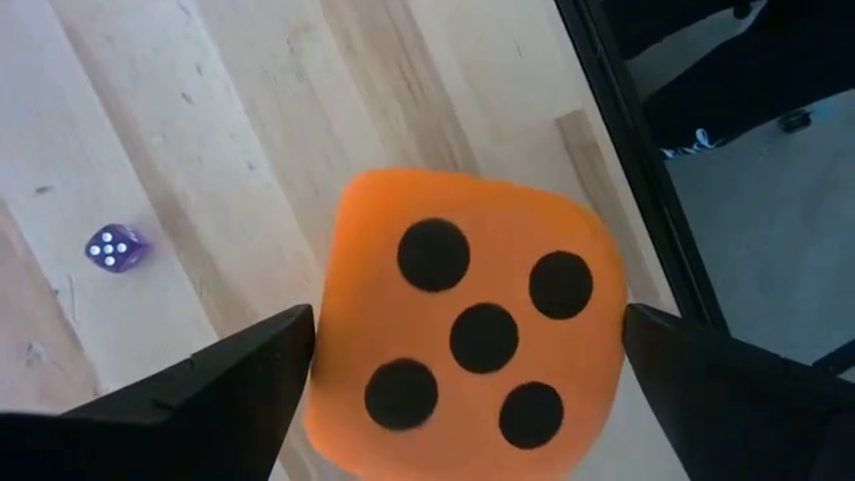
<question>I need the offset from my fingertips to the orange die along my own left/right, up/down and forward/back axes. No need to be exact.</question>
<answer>0 cm left / 0 cm down / 1 cm back</answer>
